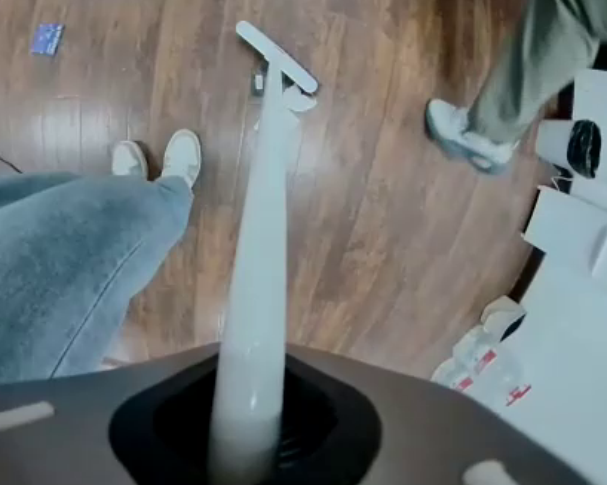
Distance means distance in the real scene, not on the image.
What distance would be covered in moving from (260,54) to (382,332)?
3.959 ft

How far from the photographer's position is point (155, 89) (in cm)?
43.2

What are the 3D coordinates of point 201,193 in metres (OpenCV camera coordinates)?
(-0.294, -0.143, 0.591)

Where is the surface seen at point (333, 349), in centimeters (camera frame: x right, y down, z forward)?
(15.3, 51.0, 104.2)

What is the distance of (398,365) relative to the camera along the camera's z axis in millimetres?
1273

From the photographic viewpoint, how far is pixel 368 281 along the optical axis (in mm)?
886

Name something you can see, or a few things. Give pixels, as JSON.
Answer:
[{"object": "small blue packet", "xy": [49, 36]}, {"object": "broom", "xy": [264, 226]}]

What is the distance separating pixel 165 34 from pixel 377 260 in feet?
3.25

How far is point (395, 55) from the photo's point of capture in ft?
1.78

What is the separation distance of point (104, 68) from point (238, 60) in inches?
15.21

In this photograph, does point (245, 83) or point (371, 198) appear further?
point (371, 198)

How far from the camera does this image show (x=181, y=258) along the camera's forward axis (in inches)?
26.29

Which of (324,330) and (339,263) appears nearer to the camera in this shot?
(339,263)

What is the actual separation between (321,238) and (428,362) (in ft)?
4.21

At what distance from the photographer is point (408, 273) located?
0.92 m

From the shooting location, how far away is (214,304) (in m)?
0.78

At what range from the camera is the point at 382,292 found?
935 mm

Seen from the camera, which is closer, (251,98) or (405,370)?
(251,98)
